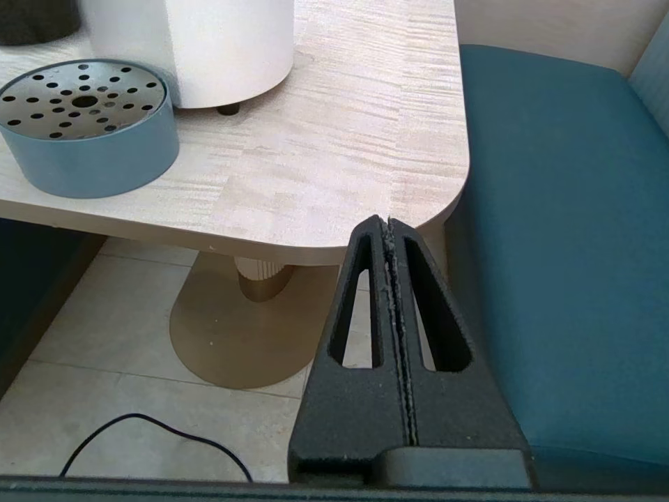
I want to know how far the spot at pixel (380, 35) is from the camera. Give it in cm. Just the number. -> 58.0
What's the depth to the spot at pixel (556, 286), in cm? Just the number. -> 71.6
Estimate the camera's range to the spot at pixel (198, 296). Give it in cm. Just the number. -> 112.9
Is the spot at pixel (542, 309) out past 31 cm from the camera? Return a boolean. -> true
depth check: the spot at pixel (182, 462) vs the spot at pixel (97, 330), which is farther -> spot at pixel (97, 330)
